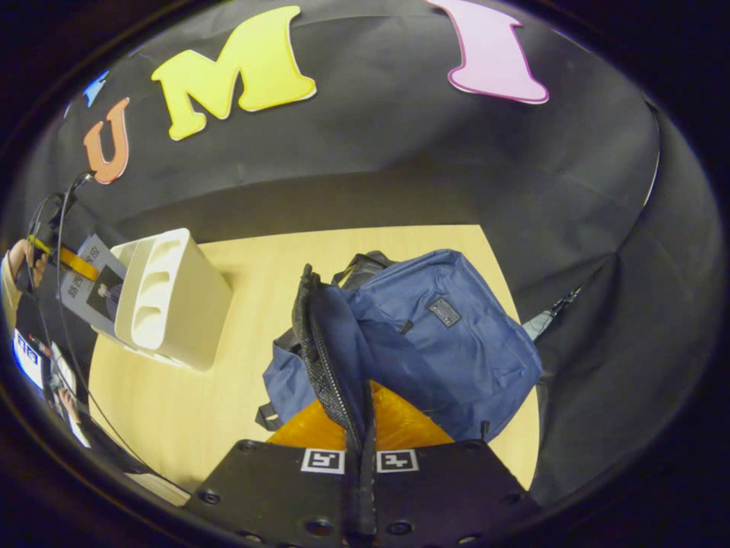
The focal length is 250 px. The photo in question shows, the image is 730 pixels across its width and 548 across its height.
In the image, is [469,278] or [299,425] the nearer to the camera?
[299,425]

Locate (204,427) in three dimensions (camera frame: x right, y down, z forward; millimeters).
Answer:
(-300, 317, 307)

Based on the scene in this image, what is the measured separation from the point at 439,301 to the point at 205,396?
1.544 feet

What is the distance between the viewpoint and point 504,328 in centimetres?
33.0

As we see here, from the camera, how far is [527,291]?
0.583 m

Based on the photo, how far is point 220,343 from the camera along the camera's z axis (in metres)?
0.422

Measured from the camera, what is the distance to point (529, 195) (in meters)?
0.413

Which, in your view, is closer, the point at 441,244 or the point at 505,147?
the point at 505,147

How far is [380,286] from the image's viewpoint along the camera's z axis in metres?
0.391

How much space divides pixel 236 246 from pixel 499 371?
2.214 ft

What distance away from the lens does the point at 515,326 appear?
1.087 feet

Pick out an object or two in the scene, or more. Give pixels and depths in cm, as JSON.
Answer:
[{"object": "schoolbag", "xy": [436, 342], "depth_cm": 34.1}]

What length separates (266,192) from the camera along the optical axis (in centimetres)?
48.0

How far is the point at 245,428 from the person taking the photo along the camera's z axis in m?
0.310

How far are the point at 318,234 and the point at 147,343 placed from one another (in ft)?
1.518

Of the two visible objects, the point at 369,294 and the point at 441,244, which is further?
the point at 441,244

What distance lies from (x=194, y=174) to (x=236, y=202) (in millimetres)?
139

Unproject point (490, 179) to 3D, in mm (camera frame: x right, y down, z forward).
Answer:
(240, -212, 409)
